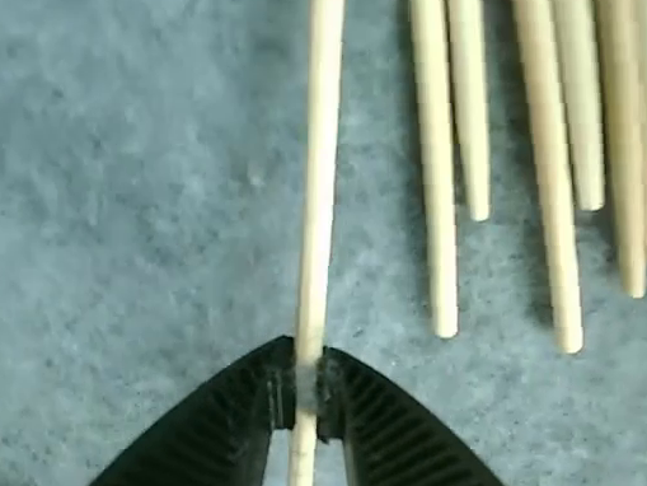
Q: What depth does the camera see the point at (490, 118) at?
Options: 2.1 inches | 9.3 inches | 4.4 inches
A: 4.4 inches
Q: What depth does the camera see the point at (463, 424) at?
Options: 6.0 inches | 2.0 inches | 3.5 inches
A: 6.0 inches
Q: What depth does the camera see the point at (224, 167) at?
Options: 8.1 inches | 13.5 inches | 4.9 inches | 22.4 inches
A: 4.9 inches
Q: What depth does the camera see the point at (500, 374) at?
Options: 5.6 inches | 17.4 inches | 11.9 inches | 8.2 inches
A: 5.6 inches
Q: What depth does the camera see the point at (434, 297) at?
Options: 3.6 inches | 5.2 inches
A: 5.2 inches
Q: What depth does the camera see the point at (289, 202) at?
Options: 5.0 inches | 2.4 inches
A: 5.0 inches
